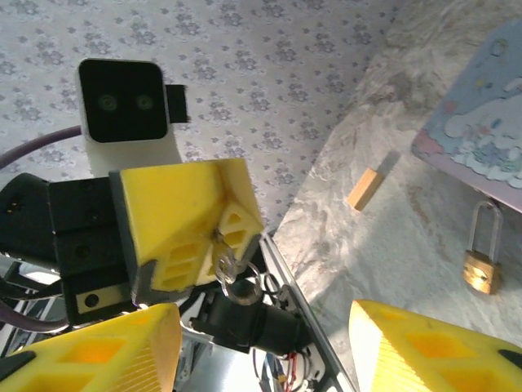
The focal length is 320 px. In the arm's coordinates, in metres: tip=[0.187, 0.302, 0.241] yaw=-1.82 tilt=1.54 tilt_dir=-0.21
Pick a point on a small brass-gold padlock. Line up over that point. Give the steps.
Small brass-gold padlock: pixel (483, 269)
Spot straight below the gripper: right of the image
Offset right in the image ≈ 0.009 m, after correcting for the viewing angle (in raw pixels, the point is left of the landing spot)
Offset up in the image ≈ 0.125 m
Image right, in the arm's axes = (cos(yaw), sin(yaw)) = (cos(-1.82), sin(-1.82)) = (-0.247, -0.969)
Image up, in the arm's axes = (-sin(yaw), cos(yaw)) = (0.969, -0.247)
Move = offset right × image right + offset up × image up = 0.009 × (-0.247, -0.969) + 0.125 × (0.969, -0.247) = (0.119, -0.040) m
Goal = tip + move = (0.187, 0.302) + (0.119, -0.040) = (0.306, 0.262) m
Distance to move = √(0.119² + (-0.040)²) = 0.126 m
Lined up already (within 0.02 m)? 0.126 ≥ 0.02, so no
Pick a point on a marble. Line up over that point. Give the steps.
Marble: pixel (395, 252)
Spot straight below the gripper: right of the image
Offset right in the image ≈ -0.053 m
Offset up in the image ≈ 0.226 m
Image right, in the arm's axes = (cos(yaw), sin(yaw)) = (cos(-1.82), sin(-1.82)) = (-0.247, -0.969)
Image up, in the arm's axes = (-sin(yaw), cos(yaw)) = (0.969, -0.247)
Move = offset right × image right + offset up × image up = -0.053 × (-0.247, -0.969) + 0.226 × (0.969, -0.247) = (0.232, -0.004) m
Goal = tip + move = (0.187, 0.302) + (0.232, -0.004) = (0.419, 0.298) m
Distance to move = √(0.232² + (-0.004)²) = 0.232 m
Lined up already (within 0.02 m)? 0.232 ≥ 0.02, so no
